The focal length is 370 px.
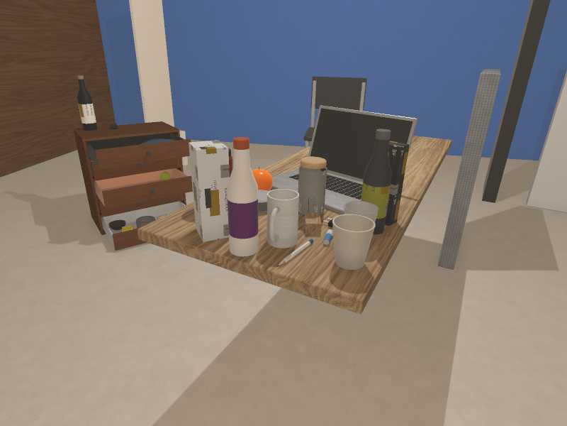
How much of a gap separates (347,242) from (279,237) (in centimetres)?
15.5

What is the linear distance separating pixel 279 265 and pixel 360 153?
581 millimetres

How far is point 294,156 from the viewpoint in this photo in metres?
1.45

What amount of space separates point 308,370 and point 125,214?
5.121ft

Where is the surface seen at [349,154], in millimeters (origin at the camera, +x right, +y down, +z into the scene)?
(209, -186, 1168)

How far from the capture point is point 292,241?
774 mm

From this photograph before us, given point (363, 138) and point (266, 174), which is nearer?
point (266, 174)

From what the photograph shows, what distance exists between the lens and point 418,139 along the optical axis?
178.1 cm

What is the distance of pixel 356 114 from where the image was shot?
1149 mm

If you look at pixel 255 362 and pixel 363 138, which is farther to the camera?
pixel 255 362

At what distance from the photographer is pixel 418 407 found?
1169mm

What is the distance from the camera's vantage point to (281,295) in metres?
1.69

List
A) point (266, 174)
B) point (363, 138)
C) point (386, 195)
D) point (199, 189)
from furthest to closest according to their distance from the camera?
point (363, 138), point (266, 174), point (386, 195), point (199, 189)

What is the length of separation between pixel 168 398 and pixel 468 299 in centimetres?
134.2

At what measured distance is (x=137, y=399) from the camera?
1.17 meters

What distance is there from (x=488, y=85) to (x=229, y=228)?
141.0 centimetres

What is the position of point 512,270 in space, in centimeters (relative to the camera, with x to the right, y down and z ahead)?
(120.1, 30.3, 192.2)

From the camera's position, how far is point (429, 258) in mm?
2025

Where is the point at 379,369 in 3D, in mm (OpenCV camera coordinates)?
(342, 556, 1305)

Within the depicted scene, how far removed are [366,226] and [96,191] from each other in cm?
189.7

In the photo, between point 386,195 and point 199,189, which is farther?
point 386,195

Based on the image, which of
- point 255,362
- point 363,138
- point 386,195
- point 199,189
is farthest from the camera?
point 255,362

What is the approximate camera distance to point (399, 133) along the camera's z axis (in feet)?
3.47
